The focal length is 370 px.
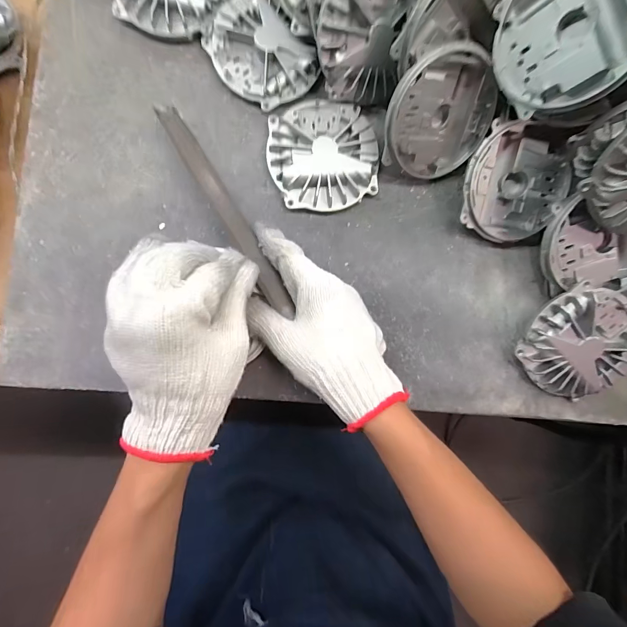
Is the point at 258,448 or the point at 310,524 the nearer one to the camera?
the point at 310,524

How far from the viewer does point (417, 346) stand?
1.205ft

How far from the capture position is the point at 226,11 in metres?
0.356

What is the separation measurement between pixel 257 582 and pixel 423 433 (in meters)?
0.265

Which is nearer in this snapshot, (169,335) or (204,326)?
(169,335)

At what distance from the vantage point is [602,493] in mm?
1163

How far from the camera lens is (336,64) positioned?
333mm

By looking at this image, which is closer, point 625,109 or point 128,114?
point 625,109

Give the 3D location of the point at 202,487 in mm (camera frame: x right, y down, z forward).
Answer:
(-132, 208, 437)

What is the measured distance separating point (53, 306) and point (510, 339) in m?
0.444

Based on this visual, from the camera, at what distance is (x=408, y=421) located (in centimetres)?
27.8

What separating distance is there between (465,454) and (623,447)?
0.565m

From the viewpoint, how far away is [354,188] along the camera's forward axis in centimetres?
35.7

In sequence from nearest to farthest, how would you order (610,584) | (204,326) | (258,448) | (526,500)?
(204,326) → (258,448) → (610,584) → (526,500)

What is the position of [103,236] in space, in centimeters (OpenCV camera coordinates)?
(-19.6, -7.2, 34.4)

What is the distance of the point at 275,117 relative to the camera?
0.363 metres

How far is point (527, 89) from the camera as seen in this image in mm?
306

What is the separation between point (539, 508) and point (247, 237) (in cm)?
157.8

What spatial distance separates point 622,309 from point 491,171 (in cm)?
18.1

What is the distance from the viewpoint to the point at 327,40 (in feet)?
1.074

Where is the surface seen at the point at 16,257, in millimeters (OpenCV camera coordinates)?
(-268, -51, 334)

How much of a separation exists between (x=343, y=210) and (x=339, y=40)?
0.146 m

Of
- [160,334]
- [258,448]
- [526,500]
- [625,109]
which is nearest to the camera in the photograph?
[160,334]
